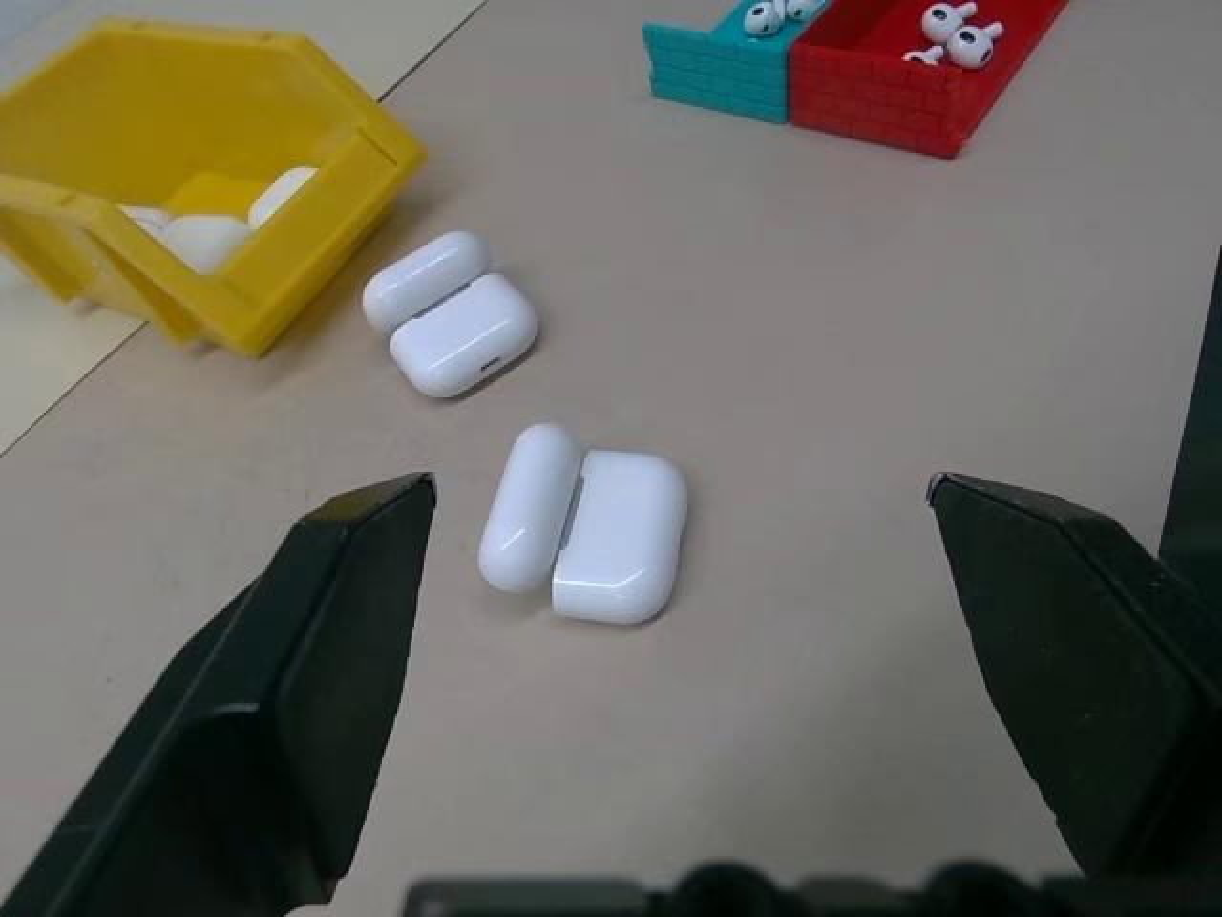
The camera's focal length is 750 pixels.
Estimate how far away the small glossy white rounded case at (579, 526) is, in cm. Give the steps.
True size ~ 5.1 cm
Opposite edges: (495, 501), (678, 557)
Apparent size = sqrt((678 - 495)**2 + (557 - 501)**2) = 191 px
Depth = focal length * true size / apparent size = 750 * 5.1 / 191 = 20.0 cm
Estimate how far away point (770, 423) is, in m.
0.23
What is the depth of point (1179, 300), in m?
0.22
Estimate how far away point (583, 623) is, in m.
0.20
